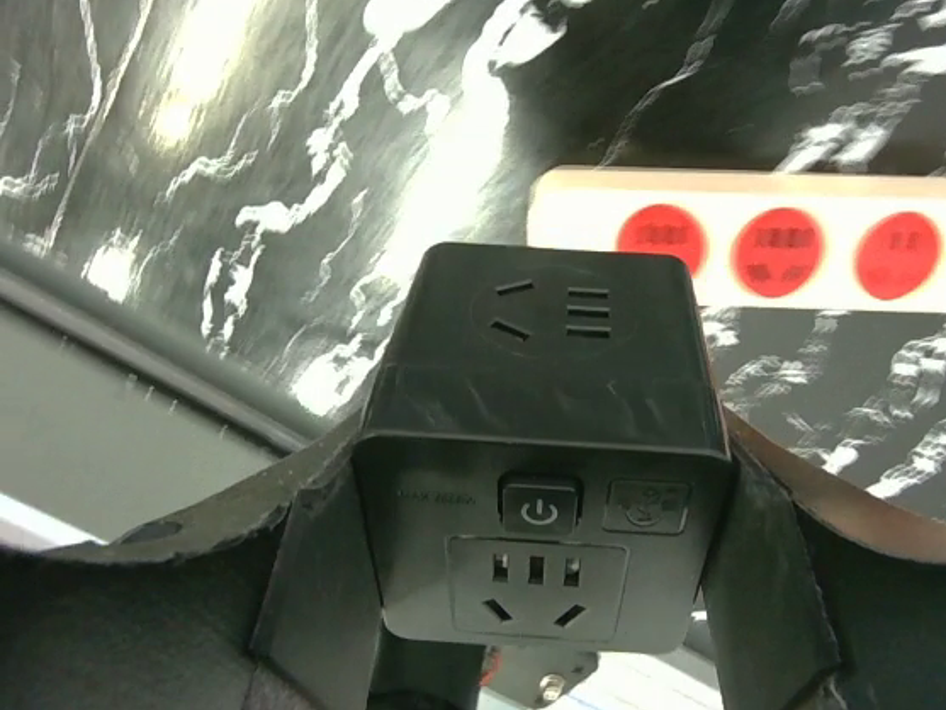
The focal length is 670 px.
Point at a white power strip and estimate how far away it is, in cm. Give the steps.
Position in the image: (765, 238)
Endpoints: (806, 307), (810, 175)
Size in the image = sqrt((810 - 806)**2 + (307 - 175)**2) = 132 px
True size ~ 5.0 cm
Depth = focal length * true size / size in the image = 670 * 5.0 / 132 = 25.4 cm
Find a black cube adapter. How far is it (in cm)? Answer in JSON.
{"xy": [546, 466], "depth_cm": 10.0}
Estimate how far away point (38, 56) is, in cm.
25.3
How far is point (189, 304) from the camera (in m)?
0.305
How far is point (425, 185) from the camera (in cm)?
27.1
